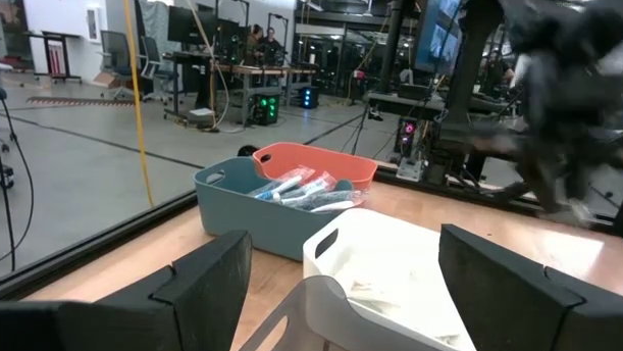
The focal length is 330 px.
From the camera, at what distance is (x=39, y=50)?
200.04 inches

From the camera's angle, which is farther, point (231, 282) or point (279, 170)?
point (279, 170)

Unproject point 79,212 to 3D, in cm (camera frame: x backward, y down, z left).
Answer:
(-202.8, 23.0, 143.4)

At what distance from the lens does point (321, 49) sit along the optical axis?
4.821m

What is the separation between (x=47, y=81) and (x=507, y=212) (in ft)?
21.939

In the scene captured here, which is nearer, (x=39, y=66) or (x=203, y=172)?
(x=203, y=172)

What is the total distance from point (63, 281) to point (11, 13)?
6.646 m

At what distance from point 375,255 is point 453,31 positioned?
1.325 meters

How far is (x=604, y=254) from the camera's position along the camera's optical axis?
539 mm

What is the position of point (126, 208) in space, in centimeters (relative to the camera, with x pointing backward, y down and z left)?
(-214.8, 21.6, 120.2)

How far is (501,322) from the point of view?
2.94 inches

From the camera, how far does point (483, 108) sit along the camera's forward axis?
1115mm

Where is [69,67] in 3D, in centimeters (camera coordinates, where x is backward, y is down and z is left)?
(-518.1, -169.2, 379.9)

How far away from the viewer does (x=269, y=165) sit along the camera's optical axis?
620mm

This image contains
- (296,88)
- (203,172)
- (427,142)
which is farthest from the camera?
(296,88)

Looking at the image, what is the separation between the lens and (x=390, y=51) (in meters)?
1.314

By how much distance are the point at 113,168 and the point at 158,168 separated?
34.0 cm

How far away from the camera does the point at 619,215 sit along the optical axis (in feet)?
2.047

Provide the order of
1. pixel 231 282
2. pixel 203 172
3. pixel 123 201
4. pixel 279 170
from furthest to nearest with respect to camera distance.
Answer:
pixel 123 201, pixel 279 170, pixel 203 172, pixel 231 282

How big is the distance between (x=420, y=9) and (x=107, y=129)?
12.150ft

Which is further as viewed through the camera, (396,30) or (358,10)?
(358,10)

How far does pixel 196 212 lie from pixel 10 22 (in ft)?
21.544

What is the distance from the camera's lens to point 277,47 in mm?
4630
